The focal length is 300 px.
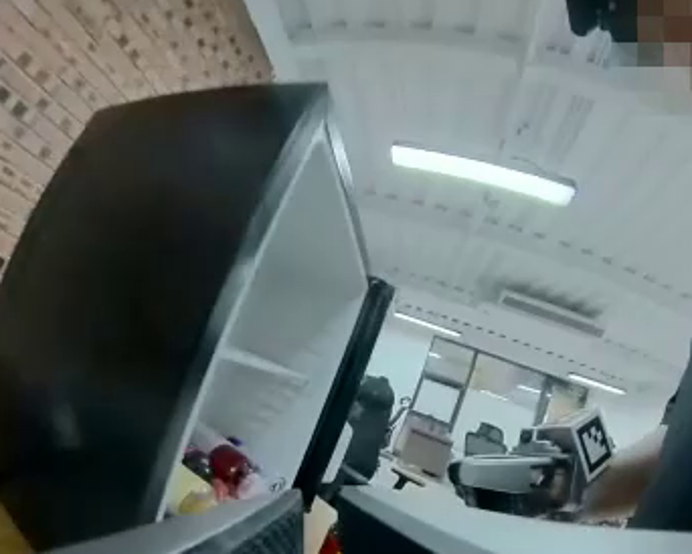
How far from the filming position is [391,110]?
2326 mm

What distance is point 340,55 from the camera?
1.978m

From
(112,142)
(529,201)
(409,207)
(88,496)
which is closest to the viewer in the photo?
(88,496)

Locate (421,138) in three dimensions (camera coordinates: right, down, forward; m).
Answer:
(0.632, -1.160, 2.498)

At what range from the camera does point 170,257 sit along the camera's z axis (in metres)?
0.210

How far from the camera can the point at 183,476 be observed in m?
0.263

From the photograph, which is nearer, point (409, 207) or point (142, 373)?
point (142, 373)

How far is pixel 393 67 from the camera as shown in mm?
1969

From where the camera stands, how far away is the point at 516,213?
289.8 cm

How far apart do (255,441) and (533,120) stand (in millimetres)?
2507

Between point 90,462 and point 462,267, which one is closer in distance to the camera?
point 90,462

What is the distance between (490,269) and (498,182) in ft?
6.371

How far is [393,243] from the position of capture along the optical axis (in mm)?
4074

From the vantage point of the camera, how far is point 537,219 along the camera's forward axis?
2835 mm

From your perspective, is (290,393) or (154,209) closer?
(154,209)

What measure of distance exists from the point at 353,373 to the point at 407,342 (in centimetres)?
421.3

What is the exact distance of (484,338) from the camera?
4.525 meters

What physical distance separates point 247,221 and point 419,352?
463.4 cm

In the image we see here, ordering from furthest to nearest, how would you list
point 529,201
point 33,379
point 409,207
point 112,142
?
point 409,207 → point 529,201 → point 112,142 → point 33,379

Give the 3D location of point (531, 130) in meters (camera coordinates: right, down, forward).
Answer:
(1.324, -1.089, 2.014)

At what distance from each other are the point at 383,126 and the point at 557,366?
171.75 inches

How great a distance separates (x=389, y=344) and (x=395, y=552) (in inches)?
185.22

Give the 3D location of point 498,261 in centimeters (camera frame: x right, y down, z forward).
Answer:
(182.9, -22.2, 355.0)
